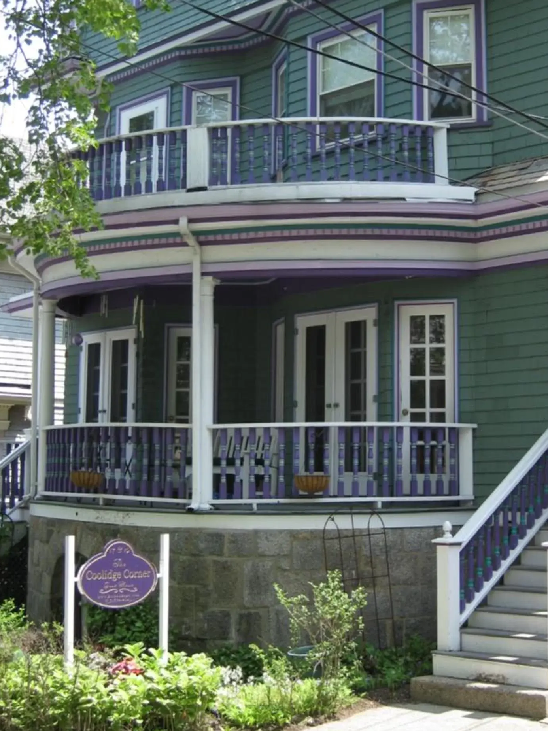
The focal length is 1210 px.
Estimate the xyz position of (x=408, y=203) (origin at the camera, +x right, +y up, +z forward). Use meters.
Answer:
(1.47, 1.77, 13.10)

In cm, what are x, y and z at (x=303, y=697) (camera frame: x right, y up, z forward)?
(25, -277, 1024)

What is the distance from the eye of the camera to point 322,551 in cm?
1253

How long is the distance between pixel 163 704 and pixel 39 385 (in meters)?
7.35

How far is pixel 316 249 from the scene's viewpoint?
43.4 ft

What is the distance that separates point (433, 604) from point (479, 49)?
6.59 metres

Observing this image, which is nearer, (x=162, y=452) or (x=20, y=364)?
(x=162, y=452)

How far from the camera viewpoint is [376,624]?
12403 millimetres

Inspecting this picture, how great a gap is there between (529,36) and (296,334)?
4651 mm

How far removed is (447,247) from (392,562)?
11.6ft

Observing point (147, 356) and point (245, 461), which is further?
point (147, 356)

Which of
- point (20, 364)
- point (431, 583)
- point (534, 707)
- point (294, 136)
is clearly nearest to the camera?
point (534, 707)

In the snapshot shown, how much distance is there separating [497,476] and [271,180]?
4268mm

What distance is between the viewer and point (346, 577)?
12488 millimetres

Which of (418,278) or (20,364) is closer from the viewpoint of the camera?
(418,278)

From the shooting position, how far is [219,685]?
34.9 ft

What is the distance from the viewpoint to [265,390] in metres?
16.2

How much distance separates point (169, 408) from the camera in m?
17.0

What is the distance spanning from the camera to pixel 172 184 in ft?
46.6

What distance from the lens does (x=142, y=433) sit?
13.7m

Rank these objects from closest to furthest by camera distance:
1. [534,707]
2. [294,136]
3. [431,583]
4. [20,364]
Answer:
[534,707], [431,583], [294,136], [20,364]

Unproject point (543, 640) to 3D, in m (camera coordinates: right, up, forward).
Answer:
(2.37, -2.42, 10.65)

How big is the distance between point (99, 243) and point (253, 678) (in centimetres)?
536
